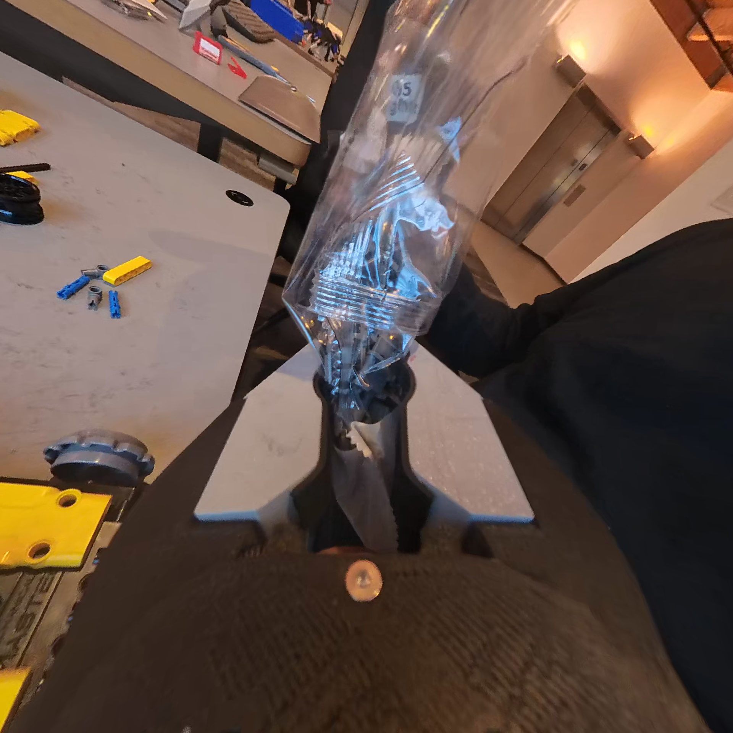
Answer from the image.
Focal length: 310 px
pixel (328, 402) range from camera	4.1 in
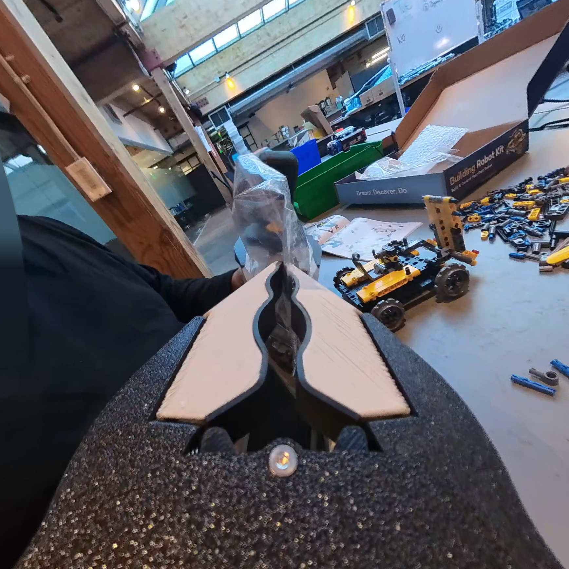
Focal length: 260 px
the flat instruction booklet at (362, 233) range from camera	21.1 in
